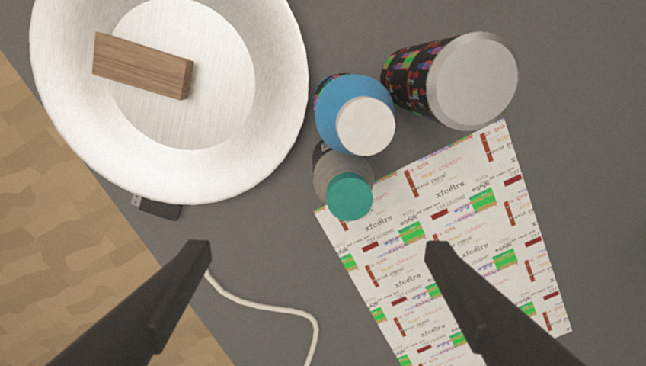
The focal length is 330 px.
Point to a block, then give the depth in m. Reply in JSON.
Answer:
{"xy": [142, 66], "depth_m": 0.273}

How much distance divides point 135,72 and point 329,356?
37.3 centimetres

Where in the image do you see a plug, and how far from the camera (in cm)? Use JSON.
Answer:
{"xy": [157, 207], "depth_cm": 33.0}

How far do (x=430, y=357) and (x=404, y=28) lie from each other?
38.4 centimetres

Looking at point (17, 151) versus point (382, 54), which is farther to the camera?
point (17, 151)

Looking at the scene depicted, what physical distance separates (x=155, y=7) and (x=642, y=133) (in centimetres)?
47.7

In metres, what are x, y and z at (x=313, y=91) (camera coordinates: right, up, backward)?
(-0.009, 0.085, -0.308)

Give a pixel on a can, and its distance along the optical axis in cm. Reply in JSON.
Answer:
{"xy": [455, 79], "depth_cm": 18.0}

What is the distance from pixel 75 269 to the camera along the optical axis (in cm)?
122.6

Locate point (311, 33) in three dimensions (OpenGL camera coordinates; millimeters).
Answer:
(-10, 132, -292)

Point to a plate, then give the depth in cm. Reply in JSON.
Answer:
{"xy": [162, 133], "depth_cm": 31.0}

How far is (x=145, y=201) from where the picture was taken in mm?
327

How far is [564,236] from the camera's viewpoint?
0.37 metres

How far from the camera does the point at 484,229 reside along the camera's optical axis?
36.2cm

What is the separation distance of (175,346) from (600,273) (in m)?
1.46

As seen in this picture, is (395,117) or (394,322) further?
(394,322)

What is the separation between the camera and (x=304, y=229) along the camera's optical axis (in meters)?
0.35

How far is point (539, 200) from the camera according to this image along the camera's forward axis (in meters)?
0.35

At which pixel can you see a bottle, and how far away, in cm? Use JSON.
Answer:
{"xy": [342, 181], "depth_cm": 20.8}

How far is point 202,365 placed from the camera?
1.40m

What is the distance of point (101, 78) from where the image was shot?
0.956 ft

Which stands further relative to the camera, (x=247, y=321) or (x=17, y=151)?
(x=17, y=151)
